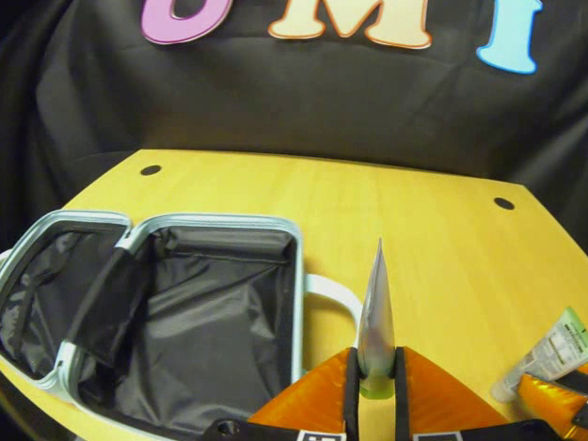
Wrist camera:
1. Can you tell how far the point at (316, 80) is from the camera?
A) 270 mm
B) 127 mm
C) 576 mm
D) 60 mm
C
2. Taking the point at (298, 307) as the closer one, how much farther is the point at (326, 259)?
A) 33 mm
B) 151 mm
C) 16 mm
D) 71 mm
B
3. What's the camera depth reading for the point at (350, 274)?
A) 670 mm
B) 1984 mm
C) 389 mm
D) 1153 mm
C
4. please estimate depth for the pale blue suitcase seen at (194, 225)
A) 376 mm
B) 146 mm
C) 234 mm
A
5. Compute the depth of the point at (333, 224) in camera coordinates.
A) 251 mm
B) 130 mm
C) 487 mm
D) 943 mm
C
